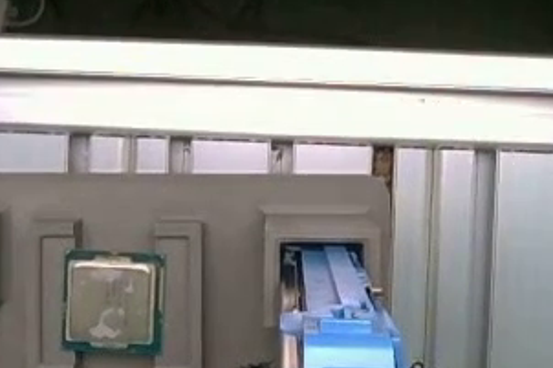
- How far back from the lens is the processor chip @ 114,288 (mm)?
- ~263 millimetres
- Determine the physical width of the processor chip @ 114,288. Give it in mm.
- ~35 millimetres
